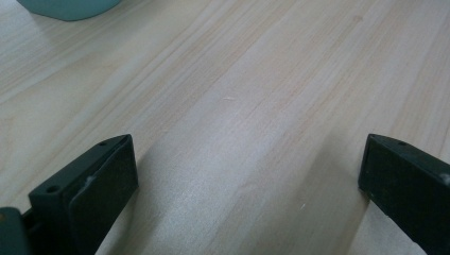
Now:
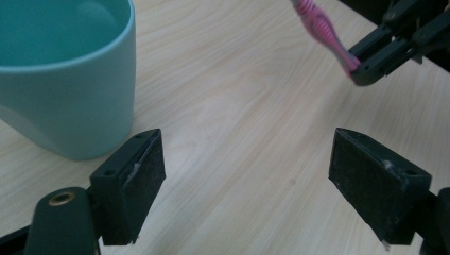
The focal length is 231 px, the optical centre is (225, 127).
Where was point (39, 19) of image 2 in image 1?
out of view
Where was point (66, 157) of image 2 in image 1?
[59, 17]
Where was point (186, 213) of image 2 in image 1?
[208, 59]
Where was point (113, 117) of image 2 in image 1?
out of view
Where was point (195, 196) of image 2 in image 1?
[219, 41]
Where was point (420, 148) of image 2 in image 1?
out of view
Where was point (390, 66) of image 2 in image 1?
moved
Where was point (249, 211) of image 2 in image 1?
[298, 53]
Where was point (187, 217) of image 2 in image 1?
[210, 63]
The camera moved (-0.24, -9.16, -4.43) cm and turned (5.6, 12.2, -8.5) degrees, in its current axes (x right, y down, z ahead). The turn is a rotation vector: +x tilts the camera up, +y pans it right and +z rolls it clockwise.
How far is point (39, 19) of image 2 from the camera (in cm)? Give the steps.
In image 1: out of view, so can't triangulate
Estimated depth ≈ 14.3 cm
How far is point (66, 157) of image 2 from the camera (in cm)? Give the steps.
In image 1: (59, 17)
Lens distortion: small
With the camera's turn undone = (59, 17) rotated by (-5.6, -12.2, 8.5) degrees = (3, -4)
Parallax in y = -4 - 157 = -161 px
Pixels from centre = -4 - 127 = -131 px
Depth = (focal length · move down - pixels from centre · move ahead) / parallax = (231 · (-9.16) - (-131) · (-4.43)) / (-161) = (-2115.96 - 580.33) / (-161) = -2696.29 / (-161) = 16.7 cm
